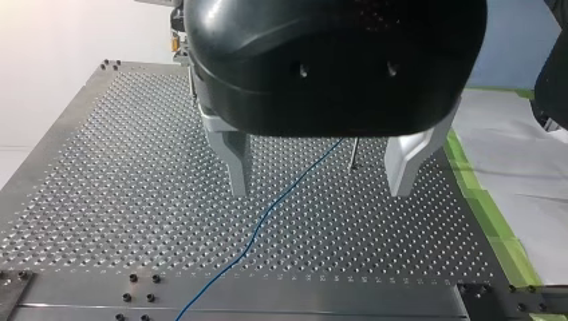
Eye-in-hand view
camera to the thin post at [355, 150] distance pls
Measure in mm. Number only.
755
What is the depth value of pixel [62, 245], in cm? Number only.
58.2
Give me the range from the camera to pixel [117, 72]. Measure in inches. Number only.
39.6
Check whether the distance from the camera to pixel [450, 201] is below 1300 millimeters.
Yep.
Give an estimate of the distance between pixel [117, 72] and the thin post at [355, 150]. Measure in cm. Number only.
63.6
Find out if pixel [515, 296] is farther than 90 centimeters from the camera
Nope.
